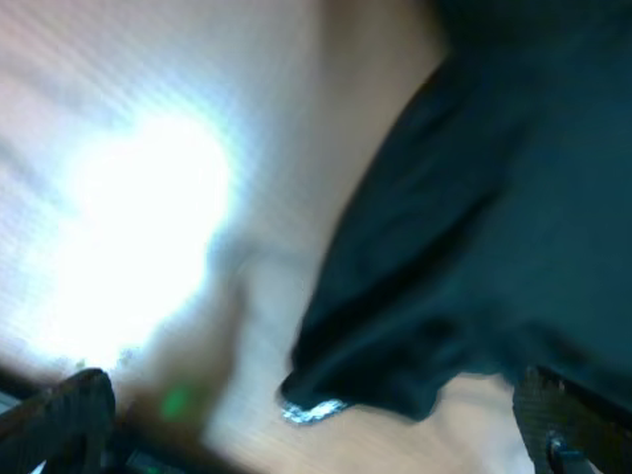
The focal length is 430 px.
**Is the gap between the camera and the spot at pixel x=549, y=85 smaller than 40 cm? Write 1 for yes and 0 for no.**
1

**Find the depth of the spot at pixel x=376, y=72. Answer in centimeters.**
23.4 cm from the camera.

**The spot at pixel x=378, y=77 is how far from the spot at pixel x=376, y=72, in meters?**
I get 0.003 m.

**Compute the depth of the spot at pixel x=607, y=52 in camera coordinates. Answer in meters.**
Somewhere near 0.231 m.

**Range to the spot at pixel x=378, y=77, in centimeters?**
Depth: 23.6 cm.

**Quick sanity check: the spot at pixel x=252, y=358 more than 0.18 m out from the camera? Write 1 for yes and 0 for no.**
1

